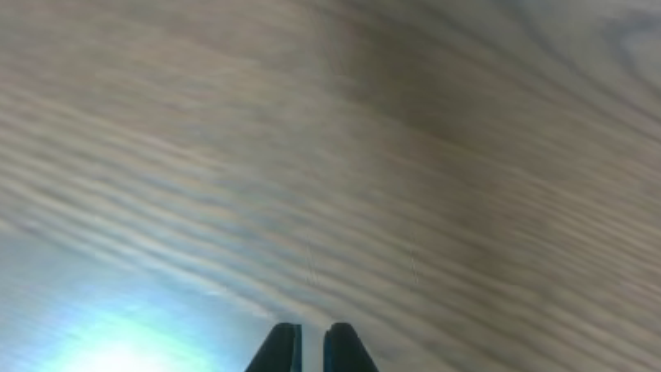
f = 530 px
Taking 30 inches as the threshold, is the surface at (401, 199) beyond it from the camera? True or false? false
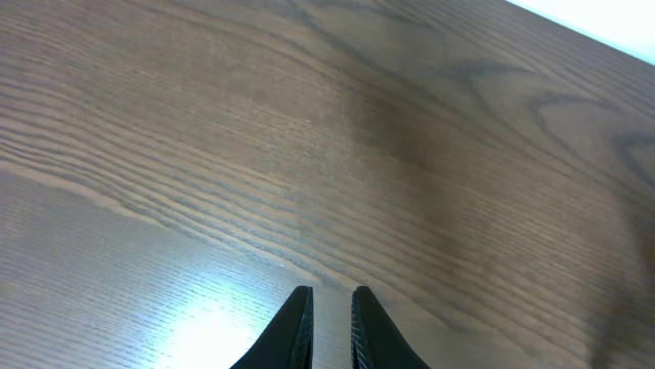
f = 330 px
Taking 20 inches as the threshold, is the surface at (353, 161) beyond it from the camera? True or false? false
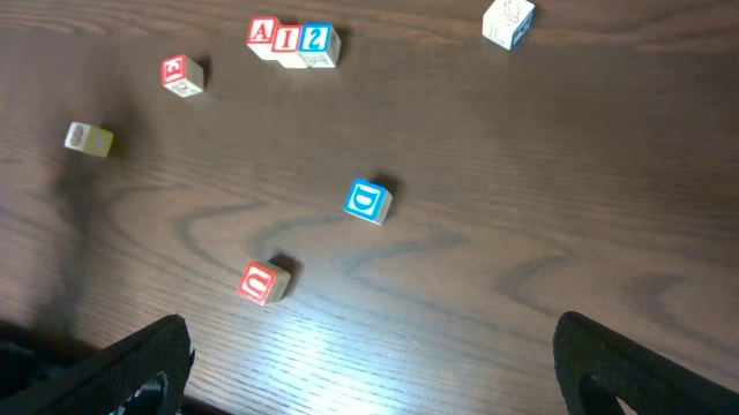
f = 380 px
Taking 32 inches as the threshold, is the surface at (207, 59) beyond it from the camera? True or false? false
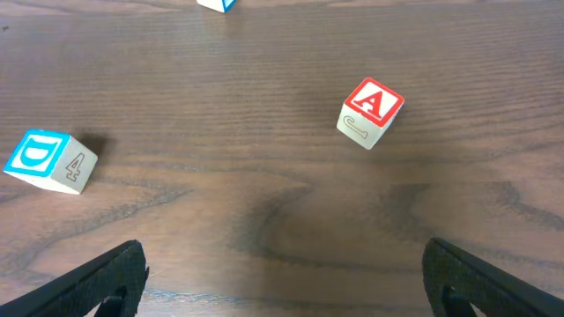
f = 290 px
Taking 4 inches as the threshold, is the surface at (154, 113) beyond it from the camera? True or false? true
